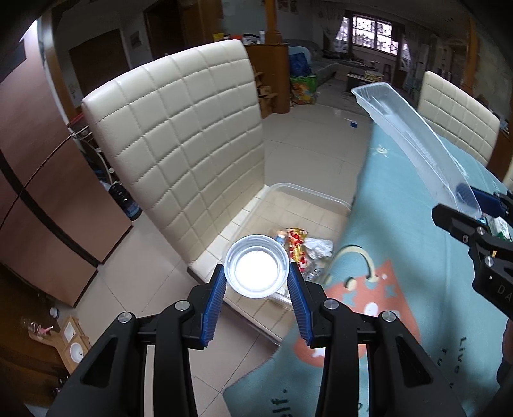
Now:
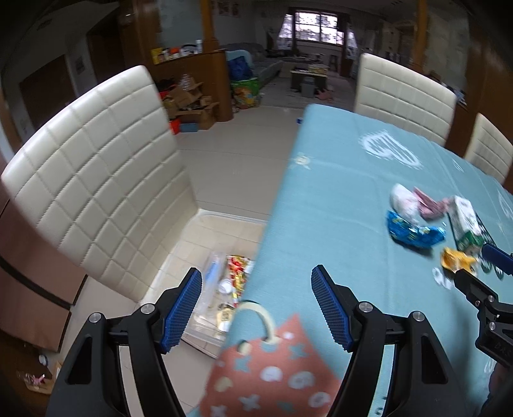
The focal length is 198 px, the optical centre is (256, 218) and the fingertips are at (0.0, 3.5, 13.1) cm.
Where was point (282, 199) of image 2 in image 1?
[370, 174]
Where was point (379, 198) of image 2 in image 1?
[440, 188]
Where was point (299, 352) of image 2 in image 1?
[392, 292]
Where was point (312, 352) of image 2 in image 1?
[400, 293]
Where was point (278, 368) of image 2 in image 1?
[376, 305]
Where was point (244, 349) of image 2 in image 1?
[351, 285]
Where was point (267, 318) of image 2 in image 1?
[369, 259]
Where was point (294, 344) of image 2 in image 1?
[388, 284]
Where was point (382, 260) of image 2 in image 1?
[442, 235]
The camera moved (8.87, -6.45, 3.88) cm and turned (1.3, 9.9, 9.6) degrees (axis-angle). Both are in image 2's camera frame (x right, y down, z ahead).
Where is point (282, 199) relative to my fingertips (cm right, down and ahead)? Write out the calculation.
In image 1: (370, 174)
Lens distortion: too large to triangulate
Estimated depth ≈ 27.5 cm
Right of the camera = (x - centre x) * depth / focal length = (282 - 256) * 27.5 / 198 = 3.6 cm
Down from the camera = (y - centre y) * depth / focal length = (199 - 218) * 27.5 / 198 = -2.6 cm
From the fingertips = (right, down, depth) - fingertips = (3.6, -2.6, 27.5) - (0.0, 3.5, 13.1) = (3.6, -6.1, 14.4) cm
If I closed now, would that point be between the fingertips? no
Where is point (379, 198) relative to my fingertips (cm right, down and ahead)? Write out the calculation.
In image 1: (440, 188)
Lens distortion: too large to triangulate
Estimated depth ≈ 26.4 cm
Right of the camera ≈ 19.1 cm
Down from the camera ≈ -3.1 cm
From the fingertips = (right, down, depth) - fingertips = (19.1, -3.1, 26.4) - (0.0, 3.5, 13.1) = (19.1, -6.6, 13.3) cm
If I closed now, would that point be between the fingertips? no
